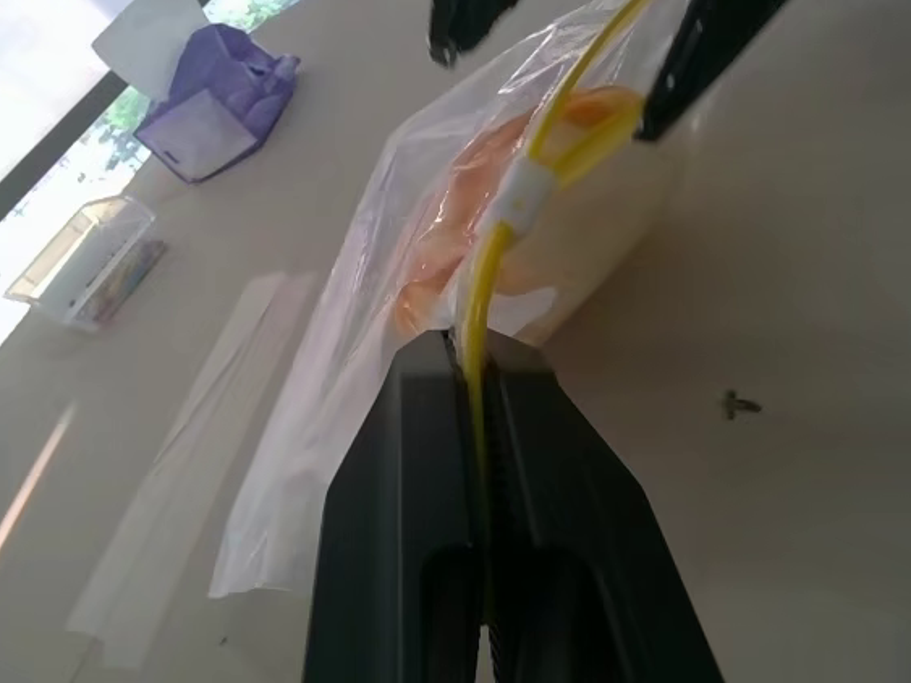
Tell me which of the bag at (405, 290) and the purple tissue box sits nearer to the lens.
bag

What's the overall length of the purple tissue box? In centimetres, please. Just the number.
12.1

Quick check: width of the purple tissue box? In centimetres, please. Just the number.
7.8

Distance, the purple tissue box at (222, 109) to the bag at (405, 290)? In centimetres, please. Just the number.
34.9

